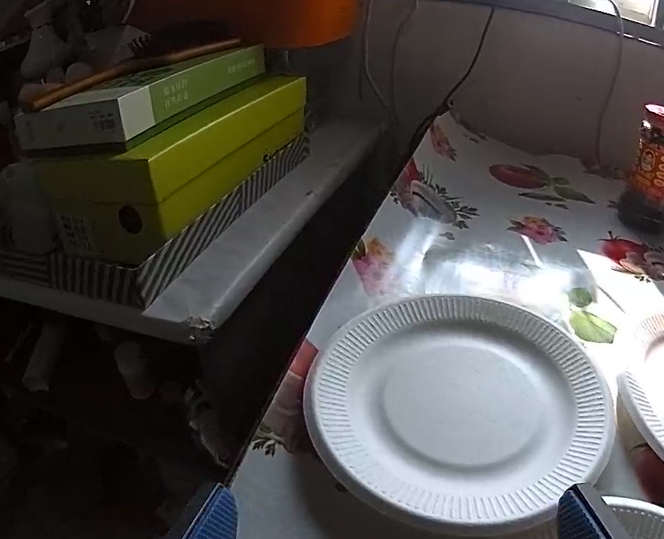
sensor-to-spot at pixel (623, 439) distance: 238 mm
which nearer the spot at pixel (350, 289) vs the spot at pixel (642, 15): the spot at pixel (350, 289)
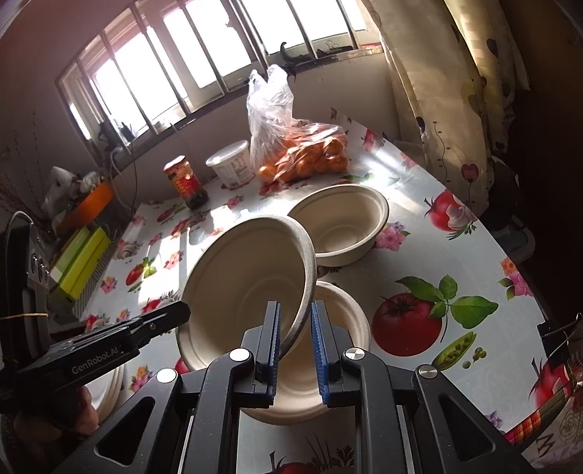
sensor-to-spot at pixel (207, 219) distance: 519 mm
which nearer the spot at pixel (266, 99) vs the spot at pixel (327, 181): the spot at pixel (266, 99)
